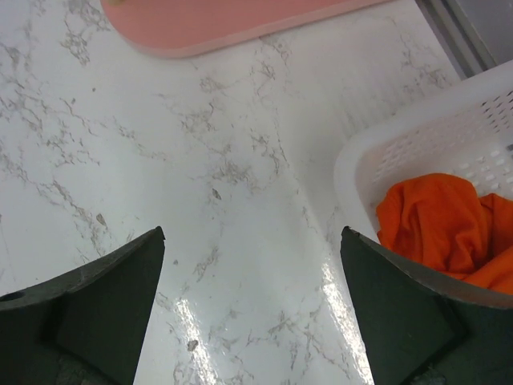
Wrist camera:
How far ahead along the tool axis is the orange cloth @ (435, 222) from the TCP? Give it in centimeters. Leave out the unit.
6.1
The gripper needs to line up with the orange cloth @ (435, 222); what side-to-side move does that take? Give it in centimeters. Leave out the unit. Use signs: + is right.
14.7
